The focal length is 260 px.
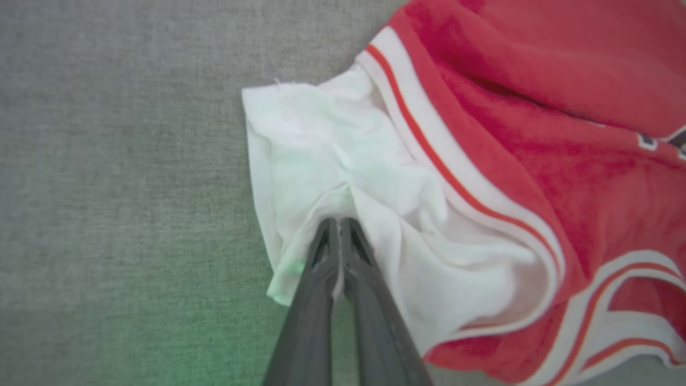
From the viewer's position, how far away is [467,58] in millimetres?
110

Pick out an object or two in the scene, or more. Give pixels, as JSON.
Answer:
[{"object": "crumpled white sleeve", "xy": [332, 155]}]

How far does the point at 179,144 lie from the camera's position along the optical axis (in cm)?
9.1

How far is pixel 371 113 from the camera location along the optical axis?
0.103 metres

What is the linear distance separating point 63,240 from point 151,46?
74 mm

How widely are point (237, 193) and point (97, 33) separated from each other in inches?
3.08

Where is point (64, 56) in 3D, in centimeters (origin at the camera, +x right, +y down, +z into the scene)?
(-10.0, -4.6, 8.8)

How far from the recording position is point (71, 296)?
0.274 feet

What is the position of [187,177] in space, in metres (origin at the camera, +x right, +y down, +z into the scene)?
(-0.054, -0.003, 0.090)

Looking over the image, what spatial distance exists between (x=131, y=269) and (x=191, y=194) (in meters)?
0.032

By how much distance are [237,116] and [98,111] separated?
0.156ft

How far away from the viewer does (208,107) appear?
0.093 m

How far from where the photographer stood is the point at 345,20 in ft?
0.348

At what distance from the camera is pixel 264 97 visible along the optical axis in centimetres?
9.7

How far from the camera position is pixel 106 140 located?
87 mm
